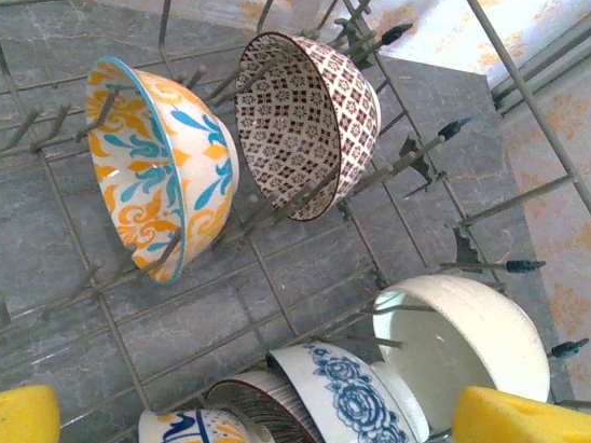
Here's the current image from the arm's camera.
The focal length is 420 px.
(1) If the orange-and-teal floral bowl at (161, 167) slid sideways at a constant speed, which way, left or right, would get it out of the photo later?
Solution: right
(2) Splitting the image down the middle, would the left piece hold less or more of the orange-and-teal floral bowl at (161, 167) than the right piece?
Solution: more
